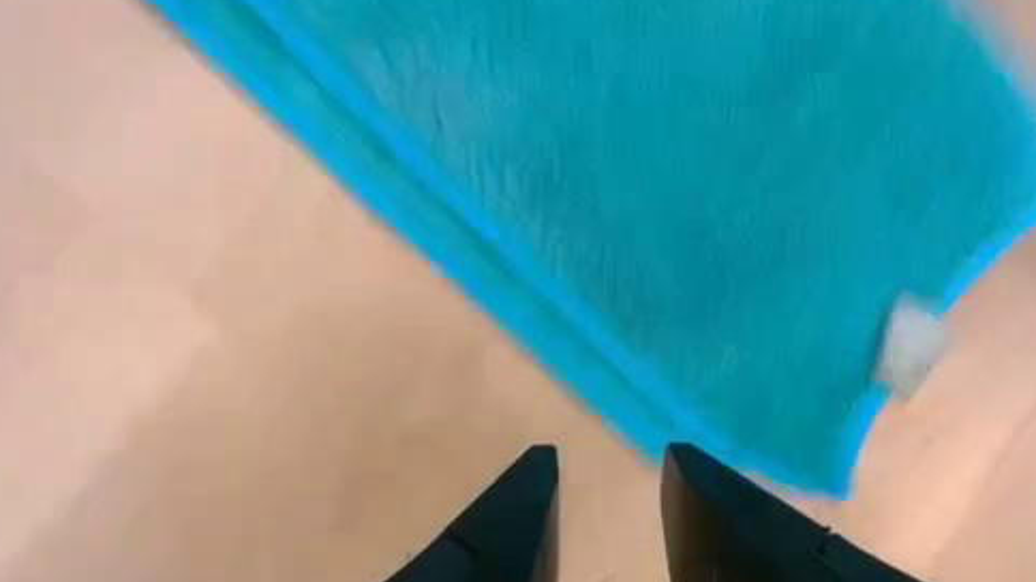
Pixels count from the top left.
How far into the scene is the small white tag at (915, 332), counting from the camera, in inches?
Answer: It's roughly 7.7 in from the lens.
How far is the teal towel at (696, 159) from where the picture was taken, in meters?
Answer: 0.174 m, roughly.
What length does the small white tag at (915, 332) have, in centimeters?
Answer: Looks like 2.6 cm.
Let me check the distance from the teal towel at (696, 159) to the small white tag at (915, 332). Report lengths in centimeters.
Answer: About 8.2 cm.
